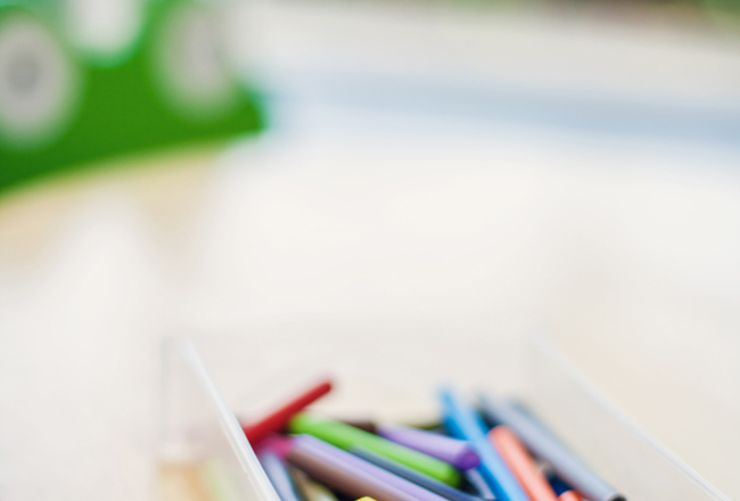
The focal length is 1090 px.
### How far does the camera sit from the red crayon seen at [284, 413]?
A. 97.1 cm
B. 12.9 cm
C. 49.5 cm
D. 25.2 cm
C

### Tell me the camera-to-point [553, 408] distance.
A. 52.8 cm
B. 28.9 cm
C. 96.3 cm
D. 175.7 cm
A

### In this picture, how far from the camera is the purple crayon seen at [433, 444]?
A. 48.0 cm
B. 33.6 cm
A

